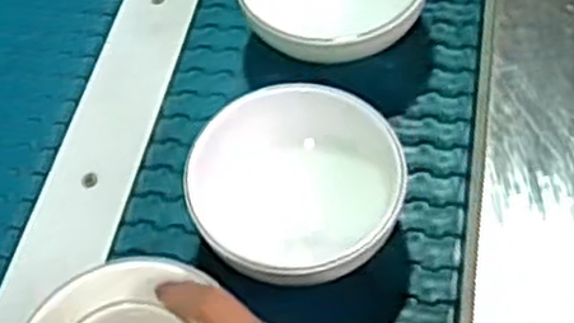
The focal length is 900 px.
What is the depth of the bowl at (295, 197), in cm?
48.3
